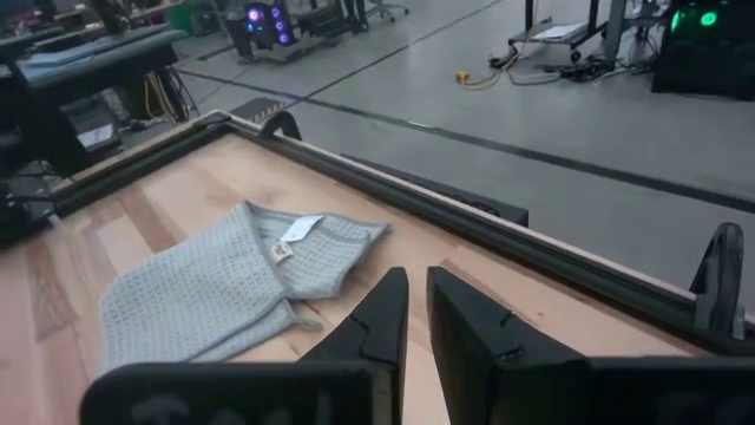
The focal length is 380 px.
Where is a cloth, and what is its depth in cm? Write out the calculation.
Pixel: (197, 305)
Endpoints: (103, 337), (368, 223)
Size in the image = sqrt((368 - 103)^2 + (337 - 223)^2) = 288 px
True size: about 27.7 cm
Distance = focal length * true size / size in the image = 380 * 27.7 / 288 = 36.5 cm
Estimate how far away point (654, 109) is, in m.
2.081
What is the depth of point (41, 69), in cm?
90.0
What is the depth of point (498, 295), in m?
0.314
